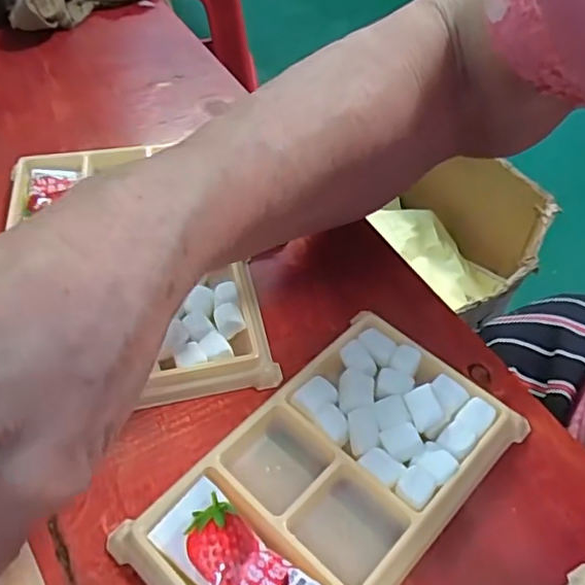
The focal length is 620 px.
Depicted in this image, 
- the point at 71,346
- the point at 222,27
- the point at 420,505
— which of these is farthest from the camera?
the point at 222,27

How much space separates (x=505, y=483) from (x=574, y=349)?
0.223 m

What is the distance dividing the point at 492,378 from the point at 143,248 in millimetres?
162

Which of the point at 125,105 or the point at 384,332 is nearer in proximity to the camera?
the point at 384,332

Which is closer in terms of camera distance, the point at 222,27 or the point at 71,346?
the point at 71,346

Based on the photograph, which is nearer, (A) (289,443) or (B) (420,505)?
(B) (420,505)

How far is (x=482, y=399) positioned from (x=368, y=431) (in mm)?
46

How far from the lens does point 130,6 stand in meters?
0.461

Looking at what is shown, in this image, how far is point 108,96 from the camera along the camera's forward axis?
0.389 m

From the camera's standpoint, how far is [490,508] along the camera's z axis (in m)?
0.223

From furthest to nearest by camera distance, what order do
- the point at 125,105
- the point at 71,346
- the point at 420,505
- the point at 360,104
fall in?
the point at 125,105 > the point at 360,104 > the point at 420,505 > the point at 71,346

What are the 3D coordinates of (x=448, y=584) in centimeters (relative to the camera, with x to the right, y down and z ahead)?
(5.1, 9.5, 20.6)

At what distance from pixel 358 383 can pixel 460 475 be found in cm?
5.0

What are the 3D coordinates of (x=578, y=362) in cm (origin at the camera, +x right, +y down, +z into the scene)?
(18.5, 4.5, 40.9)

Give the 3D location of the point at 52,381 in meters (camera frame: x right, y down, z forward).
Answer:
(-0.055, 0.021, 0.142)

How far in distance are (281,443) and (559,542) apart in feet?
0.331

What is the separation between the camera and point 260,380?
0.824ft

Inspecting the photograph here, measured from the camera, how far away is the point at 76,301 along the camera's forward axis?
14.7 centimetres

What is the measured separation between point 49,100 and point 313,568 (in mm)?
317

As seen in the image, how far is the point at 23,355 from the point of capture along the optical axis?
139 millimetres

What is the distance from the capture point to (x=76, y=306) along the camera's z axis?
0.481 feet

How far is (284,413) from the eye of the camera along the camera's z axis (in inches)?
9.17

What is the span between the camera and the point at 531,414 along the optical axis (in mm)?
245
